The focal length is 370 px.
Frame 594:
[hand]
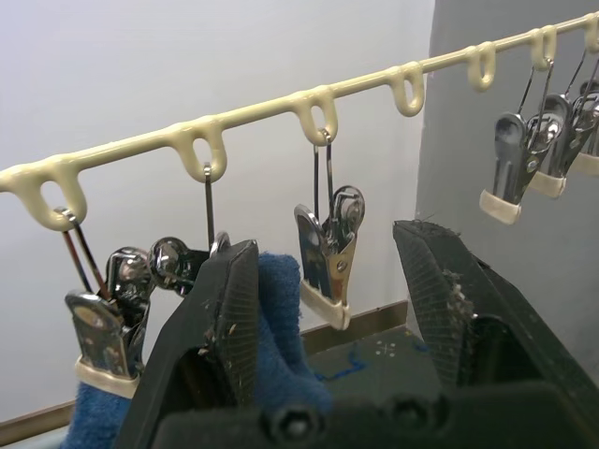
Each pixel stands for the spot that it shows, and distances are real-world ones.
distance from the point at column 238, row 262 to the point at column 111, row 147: 7.4 centimetres.
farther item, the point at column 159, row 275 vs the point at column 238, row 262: The point at column 159, row 275.
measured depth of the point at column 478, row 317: 6.5 centimetres.
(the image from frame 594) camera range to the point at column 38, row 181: 12.1 centimetres.
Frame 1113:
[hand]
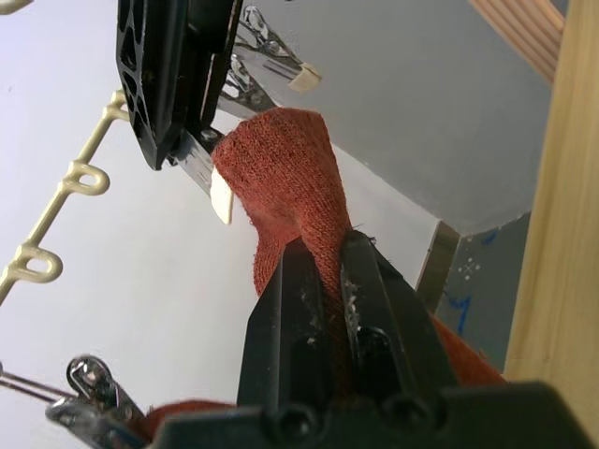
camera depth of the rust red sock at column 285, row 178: 8.9 centimetres.
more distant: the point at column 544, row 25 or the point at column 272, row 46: The point at column 544, row 25.
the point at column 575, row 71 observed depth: 32.0 centimetres.
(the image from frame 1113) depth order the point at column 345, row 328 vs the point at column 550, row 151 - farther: The point at column 550, row 151.
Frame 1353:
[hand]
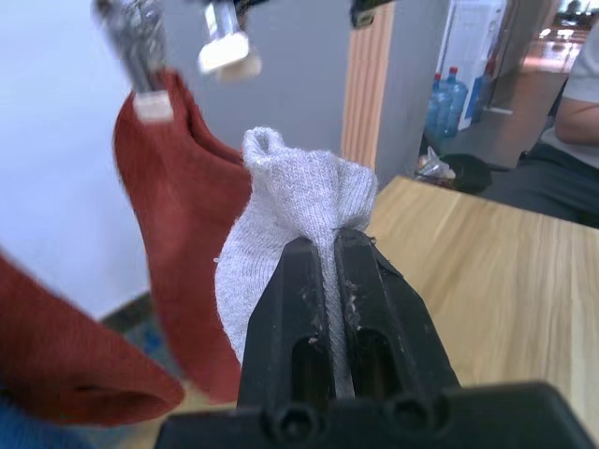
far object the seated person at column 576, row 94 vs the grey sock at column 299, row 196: The seated person.
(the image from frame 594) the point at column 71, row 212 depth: 12.9 centimetres.
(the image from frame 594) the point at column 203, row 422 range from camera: 5.8 centimetres.
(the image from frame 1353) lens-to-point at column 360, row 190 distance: 10.3 centimetres.
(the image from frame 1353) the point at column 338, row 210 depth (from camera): 9.8 centimetres.
